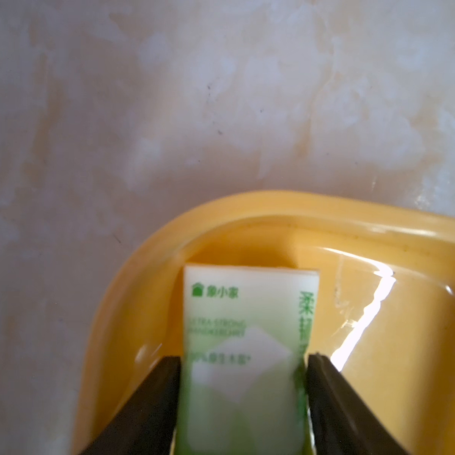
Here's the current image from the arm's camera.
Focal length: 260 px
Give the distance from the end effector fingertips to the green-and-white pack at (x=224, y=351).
Approximately 0.022 metres.
